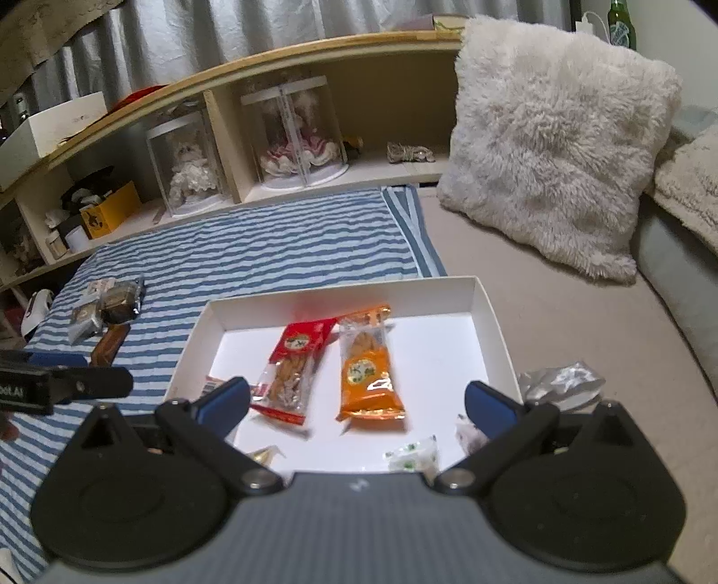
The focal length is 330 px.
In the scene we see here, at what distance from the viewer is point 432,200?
0.582 m

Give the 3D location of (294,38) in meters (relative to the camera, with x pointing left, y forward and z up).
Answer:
(0.166, 0.646, 0.684)

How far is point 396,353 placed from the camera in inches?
13.59

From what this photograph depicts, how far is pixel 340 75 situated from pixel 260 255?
53.1 cm

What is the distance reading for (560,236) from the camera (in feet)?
1.293

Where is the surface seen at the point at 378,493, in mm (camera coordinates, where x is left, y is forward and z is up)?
(-4, 54, -34)

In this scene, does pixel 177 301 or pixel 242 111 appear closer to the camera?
pixel 177 301

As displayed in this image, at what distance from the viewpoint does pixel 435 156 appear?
69.3 centimetres

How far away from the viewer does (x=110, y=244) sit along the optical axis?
641 mm

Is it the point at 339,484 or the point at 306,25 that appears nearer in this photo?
the point at 339,484

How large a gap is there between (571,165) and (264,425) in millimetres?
480

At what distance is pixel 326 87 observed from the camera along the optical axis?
58.3 cm

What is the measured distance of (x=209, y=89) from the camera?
1.547 ft

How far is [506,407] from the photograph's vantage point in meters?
0.094

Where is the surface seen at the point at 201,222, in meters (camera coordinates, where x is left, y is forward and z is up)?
(0.316, 0.605, 0.165)

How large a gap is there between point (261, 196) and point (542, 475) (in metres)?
0.681

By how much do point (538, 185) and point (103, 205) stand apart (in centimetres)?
96.6

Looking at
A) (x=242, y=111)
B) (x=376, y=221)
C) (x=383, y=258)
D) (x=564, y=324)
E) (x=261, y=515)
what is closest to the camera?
(x=261, y=515)

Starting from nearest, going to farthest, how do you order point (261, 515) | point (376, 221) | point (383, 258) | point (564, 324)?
point (261, 515) → point (564, 324) → point (383, 258) → point (376, 221)

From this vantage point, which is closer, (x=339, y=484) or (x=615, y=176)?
(x=339, y=484)

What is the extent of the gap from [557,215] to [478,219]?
0.138 m

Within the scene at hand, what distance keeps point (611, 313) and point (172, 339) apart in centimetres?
59.2

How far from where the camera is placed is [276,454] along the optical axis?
0.276 meters
